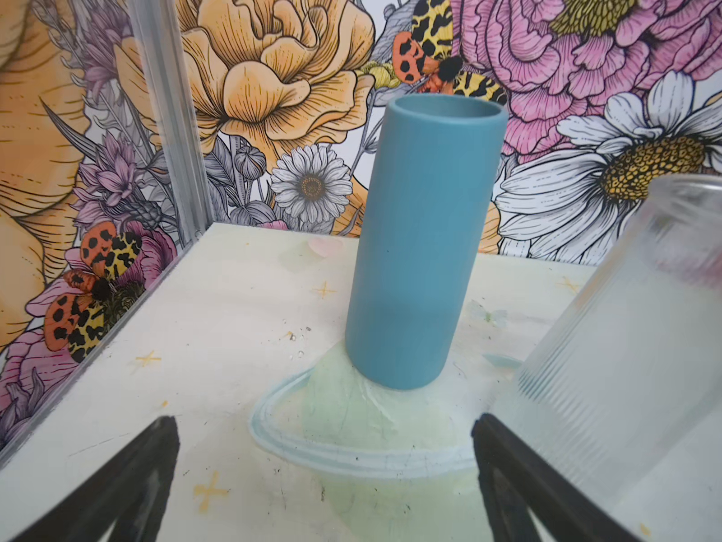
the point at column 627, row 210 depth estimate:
0.466 meters
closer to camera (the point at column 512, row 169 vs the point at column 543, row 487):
The point at column 543, row 487
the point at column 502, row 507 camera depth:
0.089 meters
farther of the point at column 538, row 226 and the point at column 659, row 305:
The point at column 538, row 226
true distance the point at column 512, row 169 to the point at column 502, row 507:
0.432 meters
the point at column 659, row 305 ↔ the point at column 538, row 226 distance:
0.348 meters
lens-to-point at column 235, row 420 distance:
0.243 meters
